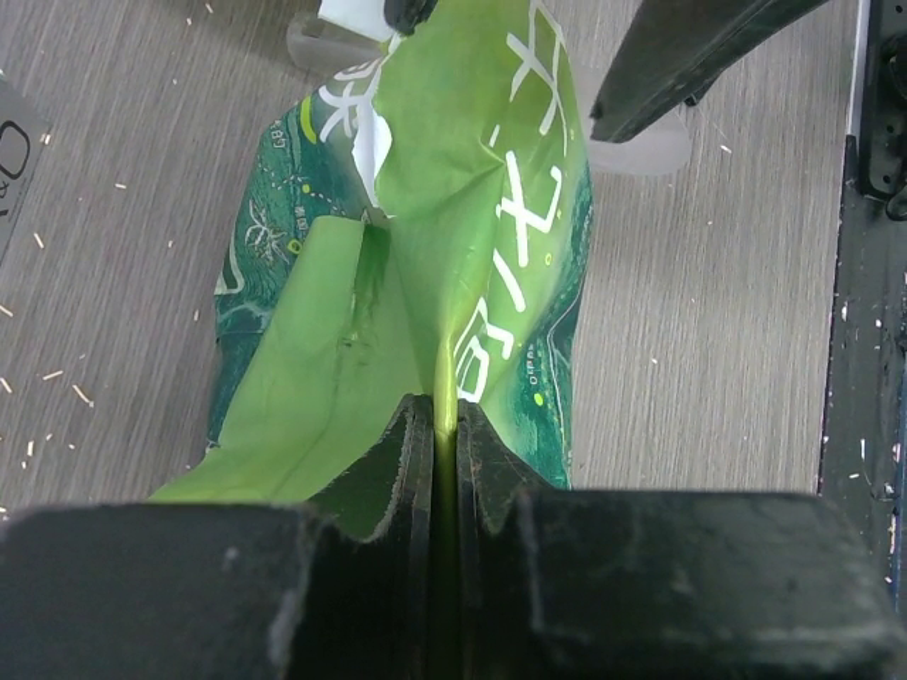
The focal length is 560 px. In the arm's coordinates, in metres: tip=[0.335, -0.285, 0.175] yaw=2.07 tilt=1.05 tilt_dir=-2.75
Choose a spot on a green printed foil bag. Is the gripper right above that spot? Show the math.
Green printed foil bag: at (411, 241)
Where the gripper would land: (391, 424)
Offset right in the picture ≈ -0.011 m (measured parallel to the ground, though from here the point appears right of the landing spot)
Offset up in the picture ≈ 0.039 m
Picture right, in the arm's axes = (cos(yaw), sin(yaw)) = (cos(2.07), sin(2.07)) = (-0.479, 0.878)
Picture up, in the arm's axes = (-sin(yaw), cos(yaw)) = (-0.878, -0.479)
Move = offset right · picture right + offset up · picture up = -0.011 · (-0.479, 0.878) + 0.039 · (-0.878, -0.479) = (-0.029, -0.028) m
Goal = tip + move = (0.335, -0.285) + (-0.029, -0.028) = (0.306, -0.313) m
Length of the move = √((-0.029)² + (-0.028)²) = 0.040 m
Lined up (within 0.02 m)? 0.040 ≥ 0.02, so no
